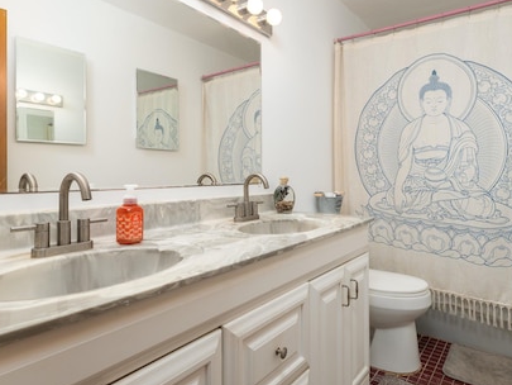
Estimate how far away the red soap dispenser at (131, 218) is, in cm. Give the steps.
Edge pixels: (130, 184), (129, 245)
Real span ≈ 18.6 cm
Apparent span = √((130 - 129)² + (245 - 184)²) = 61 px
Focal length ≈ 340 px
Distance = focal length · real span / apparent span = 340 · 18.6 / 61 = 103.7 cm
